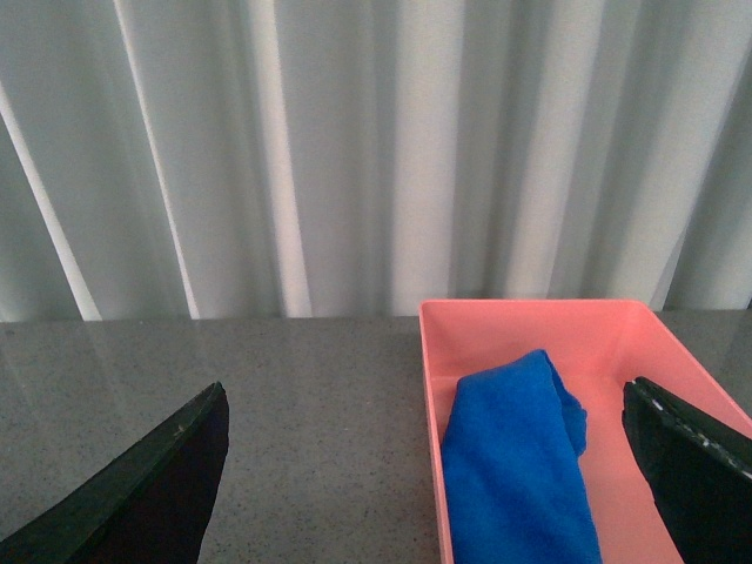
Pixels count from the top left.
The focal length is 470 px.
[INFO] fingertips to the towel seen at (516,470): 333 mm.
